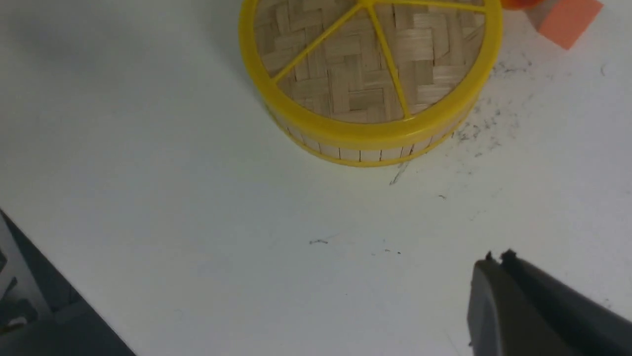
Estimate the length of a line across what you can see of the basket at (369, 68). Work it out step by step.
True size ≈ 19.0 cm
Edge pixels: (254, 83), (484, 83)
Size in pixels = 484 − 254 = 230 px
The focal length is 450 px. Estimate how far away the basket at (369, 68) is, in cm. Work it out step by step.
Depth = focal length × true size ÷ size in pixels = 450 × 19.0 ÷ 230 = 37.2 cm
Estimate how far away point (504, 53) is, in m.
0.448
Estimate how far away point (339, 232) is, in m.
0.422
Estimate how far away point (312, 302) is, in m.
0.409
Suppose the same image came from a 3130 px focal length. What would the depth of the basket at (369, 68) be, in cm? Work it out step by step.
Depth = focal length × true size ÷ size in pixels = 3130 × 19.0 ÷ 230 = 258.6 cm
